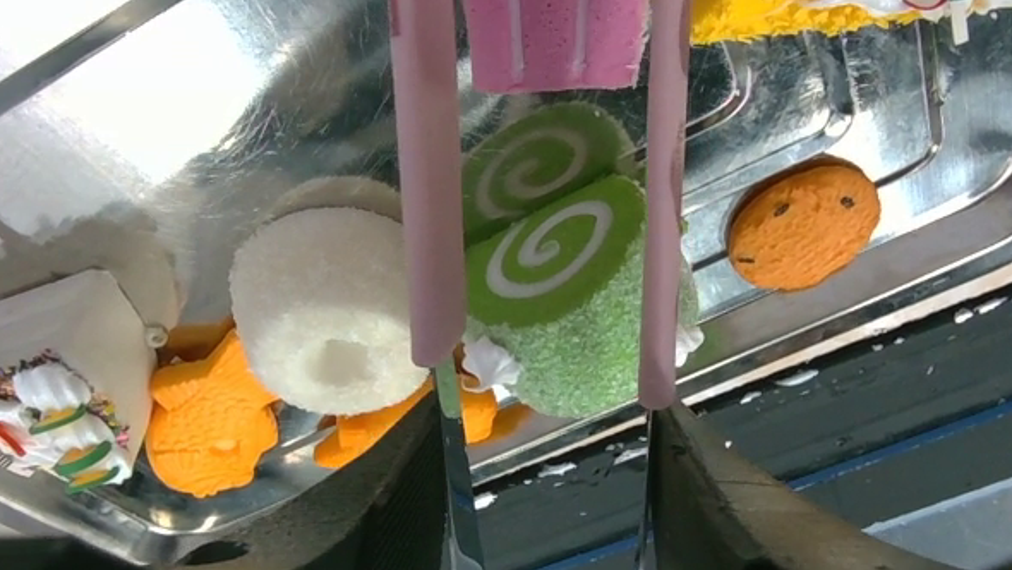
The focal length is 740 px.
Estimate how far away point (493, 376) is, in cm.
17.2
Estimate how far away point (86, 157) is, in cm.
16.9
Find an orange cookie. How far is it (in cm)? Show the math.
Pixel: (803, 225)
Edges: (736, 270), (872, 184)
Span in the image = sqrt((872 - 736)^2 + (270 - 184)^2) = 161 px
Physical span: about 4.3 cm
Distance = focal length * physical span / span in the image = 740 * 4.3 / 161 = 19.8 cm
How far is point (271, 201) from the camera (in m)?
0.185
